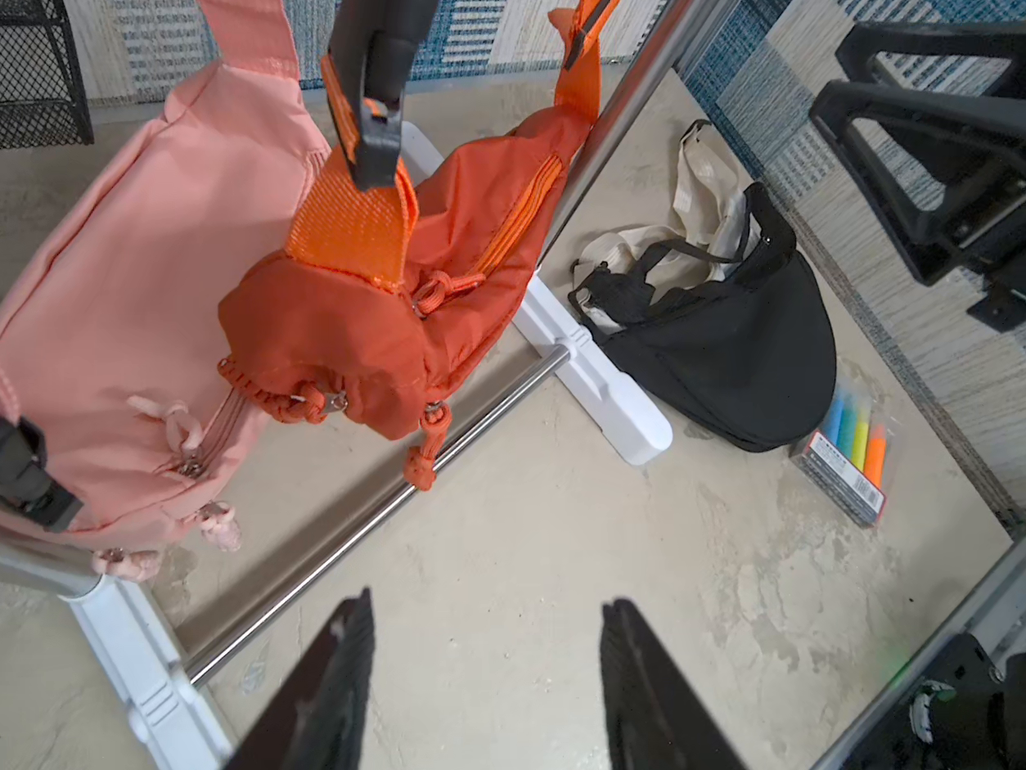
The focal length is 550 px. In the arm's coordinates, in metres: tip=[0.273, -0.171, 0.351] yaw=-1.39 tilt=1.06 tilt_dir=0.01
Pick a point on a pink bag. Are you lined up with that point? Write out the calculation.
Pink bag: at (124, 286)
Where the gripper would land if lowered straight down: (344, 677)
Error right in the image ≈ -0.154 m
Error up in the image ≈ 0.169 m
Image right, in the arm's axes = (cos(yaw), sin(yaw)) = (cos(-1.39), sin(-1.39)) = (0.180, -0.984)
Image up, in the arm's axes = (-sin(yaw), cos(yaw)) = (0.984, 0.180)
Move = error right · image right + error up · image up = -0.154 · (0.180, -0.984) + 0.169 · (0.984, 0.180) = (0.139, 0.182) m
New position = tip + move = (0.273, -0.171) + (0.139, 0.182) = (0.412, 0.011) m
Length of the move = √(0.139² + 0.182²) = 0.229 m
Lined up (within 0.02 m)? 0.229 ≥ 0.02, so no
